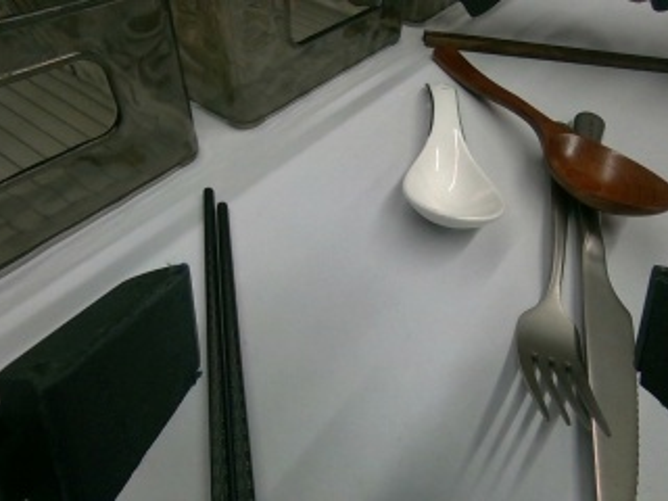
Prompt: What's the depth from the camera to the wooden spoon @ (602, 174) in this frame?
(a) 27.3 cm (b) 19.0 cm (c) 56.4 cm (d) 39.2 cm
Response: b

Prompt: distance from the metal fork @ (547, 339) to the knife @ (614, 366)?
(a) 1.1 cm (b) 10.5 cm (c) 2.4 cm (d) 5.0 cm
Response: c

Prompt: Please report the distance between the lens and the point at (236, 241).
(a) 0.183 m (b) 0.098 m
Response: a

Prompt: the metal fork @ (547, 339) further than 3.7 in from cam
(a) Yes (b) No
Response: a

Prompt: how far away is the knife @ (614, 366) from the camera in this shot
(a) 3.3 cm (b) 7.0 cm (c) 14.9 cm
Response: c

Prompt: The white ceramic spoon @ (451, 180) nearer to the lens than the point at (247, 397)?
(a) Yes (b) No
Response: b

